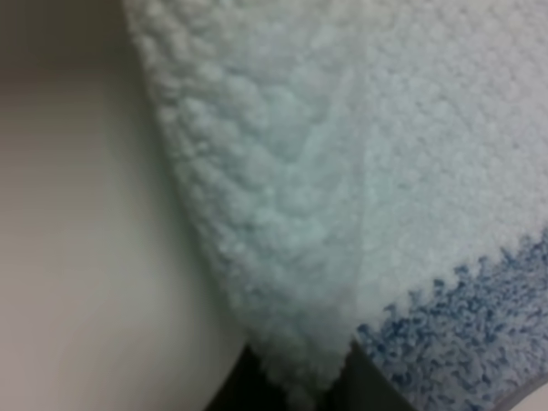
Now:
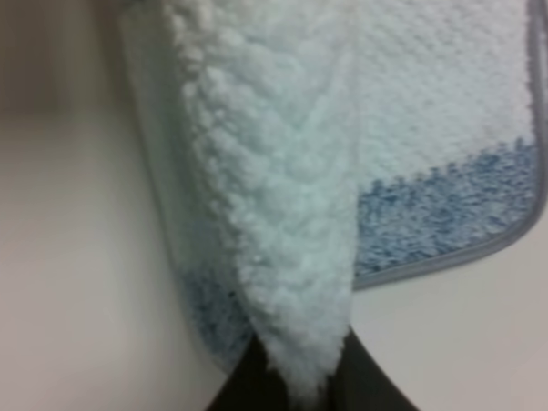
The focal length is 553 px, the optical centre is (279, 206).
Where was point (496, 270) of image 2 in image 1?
out of view
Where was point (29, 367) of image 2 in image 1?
out of view
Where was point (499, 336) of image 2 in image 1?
out of view
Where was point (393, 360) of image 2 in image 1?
out of view
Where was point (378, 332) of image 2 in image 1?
out of view
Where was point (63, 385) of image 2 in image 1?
out of view
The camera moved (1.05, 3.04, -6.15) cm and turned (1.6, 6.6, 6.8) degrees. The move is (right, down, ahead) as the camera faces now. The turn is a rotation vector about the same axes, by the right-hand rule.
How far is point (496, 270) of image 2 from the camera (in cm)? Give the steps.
In image 1: out of view, so can't triangulate
Depth by eye ~ 27.3 cm
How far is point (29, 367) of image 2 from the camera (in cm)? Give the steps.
In image 1: out of view, so can't triangulate
Depth by eye ~ 25.2 cm
